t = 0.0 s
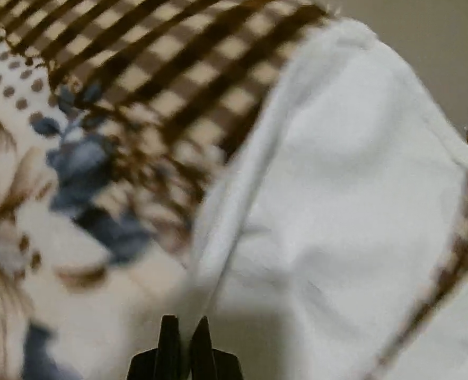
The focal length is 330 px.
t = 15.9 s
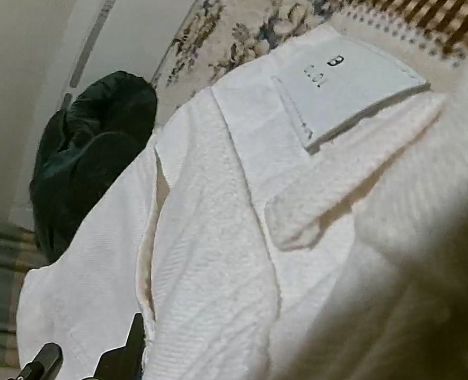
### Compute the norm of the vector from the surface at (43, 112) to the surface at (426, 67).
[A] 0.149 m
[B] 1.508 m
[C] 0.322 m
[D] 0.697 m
[B] 1.508 m

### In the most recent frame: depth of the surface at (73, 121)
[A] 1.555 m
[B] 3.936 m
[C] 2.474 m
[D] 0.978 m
[D] 0.978 m

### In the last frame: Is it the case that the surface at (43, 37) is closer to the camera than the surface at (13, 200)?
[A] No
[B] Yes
[B] Yes

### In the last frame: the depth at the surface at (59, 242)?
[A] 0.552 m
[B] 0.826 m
[B] 0.826 m

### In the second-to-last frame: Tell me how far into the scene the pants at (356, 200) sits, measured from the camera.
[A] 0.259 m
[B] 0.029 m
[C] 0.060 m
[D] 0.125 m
[D] 0.125 m

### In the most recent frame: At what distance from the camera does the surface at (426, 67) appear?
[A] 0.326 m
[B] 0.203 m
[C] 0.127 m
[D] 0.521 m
[B] 0.203 m

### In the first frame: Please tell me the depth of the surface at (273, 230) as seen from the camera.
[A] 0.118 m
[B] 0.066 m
[A] 0.118 m

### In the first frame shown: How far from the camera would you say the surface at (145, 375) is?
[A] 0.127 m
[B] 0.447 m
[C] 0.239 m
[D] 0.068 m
[D] 0.068 m

